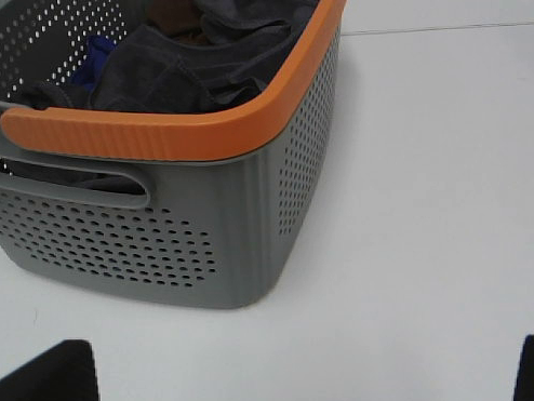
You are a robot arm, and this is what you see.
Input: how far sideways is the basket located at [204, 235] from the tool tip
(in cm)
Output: From here, 6.2 centimeters to the left.
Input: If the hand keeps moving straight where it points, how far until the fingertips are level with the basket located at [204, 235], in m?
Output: About 0.217 meters, forward only.
